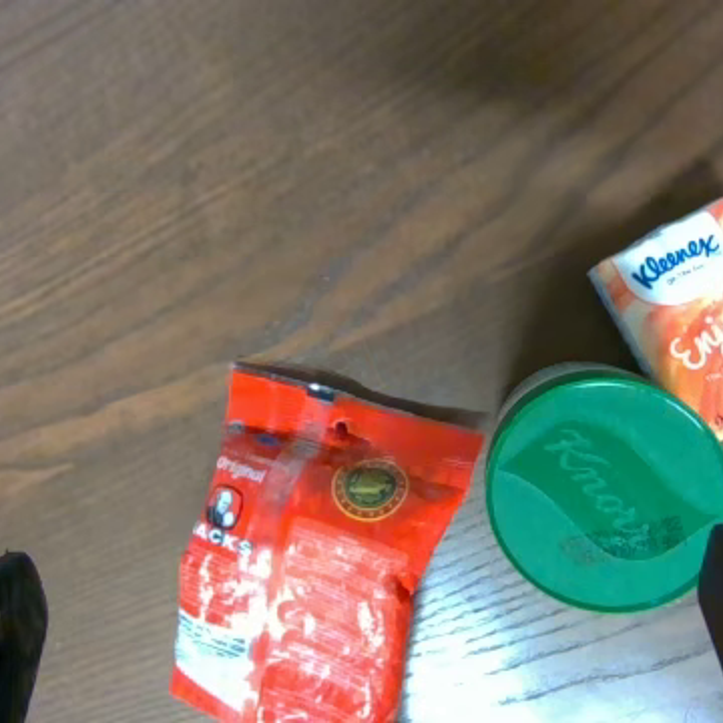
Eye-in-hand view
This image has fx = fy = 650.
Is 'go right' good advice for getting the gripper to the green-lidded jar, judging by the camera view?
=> yes
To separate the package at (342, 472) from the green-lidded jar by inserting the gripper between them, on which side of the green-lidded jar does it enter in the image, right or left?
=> left
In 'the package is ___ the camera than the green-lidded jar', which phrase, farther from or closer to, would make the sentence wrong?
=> closer to
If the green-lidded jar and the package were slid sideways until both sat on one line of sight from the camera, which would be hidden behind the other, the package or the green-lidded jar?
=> the package
